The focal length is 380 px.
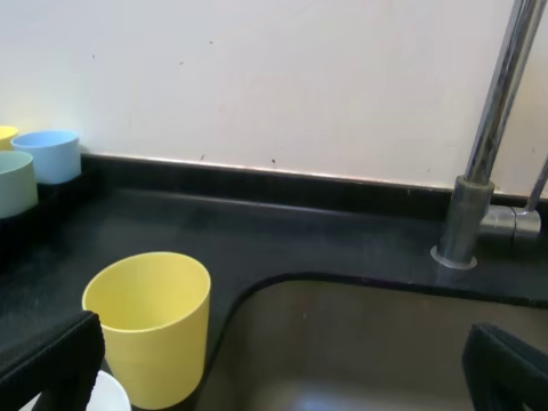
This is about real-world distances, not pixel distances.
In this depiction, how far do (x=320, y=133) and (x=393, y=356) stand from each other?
0.971 ft

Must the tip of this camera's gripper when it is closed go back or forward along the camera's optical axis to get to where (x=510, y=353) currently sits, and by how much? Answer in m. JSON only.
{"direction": "back", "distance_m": 0.022}

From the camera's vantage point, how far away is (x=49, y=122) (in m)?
0.56

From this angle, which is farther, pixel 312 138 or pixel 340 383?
pixel 312 138

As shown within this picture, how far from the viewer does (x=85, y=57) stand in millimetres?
508

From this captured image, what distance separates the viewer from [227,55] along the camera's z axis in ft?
1.56

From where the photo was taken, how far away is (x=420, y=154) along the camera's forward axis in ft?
1.58

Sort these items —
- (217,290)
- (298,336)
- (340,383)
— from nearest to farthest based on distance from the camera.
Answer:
(340,383) → (298,336) → (217,290)

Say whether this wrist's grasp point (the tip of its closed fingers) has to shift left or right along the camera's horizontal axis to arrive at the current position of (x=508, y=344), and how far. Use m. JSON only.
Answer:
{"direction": "right", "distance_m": 0.048}

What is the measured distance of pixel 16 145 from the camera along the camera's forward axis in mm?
460

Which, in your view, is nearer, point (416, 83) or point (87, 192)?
point (416, 83)

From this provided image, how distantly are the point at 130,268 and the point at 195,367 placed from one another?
0.08 m

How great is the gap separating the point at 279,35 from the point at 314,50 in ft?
0.15

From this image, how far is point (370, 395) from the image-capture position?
269 millimetres

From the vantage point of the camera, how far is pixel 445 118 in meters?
0.46

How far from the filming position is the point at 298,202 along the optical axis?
0.51m

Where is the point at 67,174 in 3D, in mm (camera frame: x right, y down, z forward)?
(-261, -40, 483)

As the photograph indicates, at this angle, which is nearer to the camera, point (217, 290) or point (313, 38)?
point (217, 290)

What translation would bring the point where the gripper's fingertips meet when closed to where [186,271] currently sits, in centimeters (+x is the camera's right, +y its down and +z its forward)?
(-6.6, 1.5, 16.9)

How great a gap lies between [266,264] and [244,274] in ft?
0.09

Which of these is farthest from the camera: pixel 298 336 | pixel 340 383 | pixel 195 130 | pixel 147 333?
pixel 195 130

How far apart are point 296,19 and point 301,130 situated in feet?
0.44

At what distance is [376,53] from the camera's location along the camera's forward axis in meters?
0.44

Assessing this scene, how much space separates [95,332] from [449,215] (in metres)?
0.37

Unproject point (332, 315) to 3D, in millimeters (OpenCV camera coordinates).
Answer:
(53, 100, 336)

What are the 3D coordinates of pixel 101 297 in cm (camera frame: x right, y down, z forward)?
(-11.0, 5.9, 24.0)

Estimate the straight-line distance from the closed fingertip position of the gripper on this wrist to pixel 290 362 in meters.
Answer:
0.21
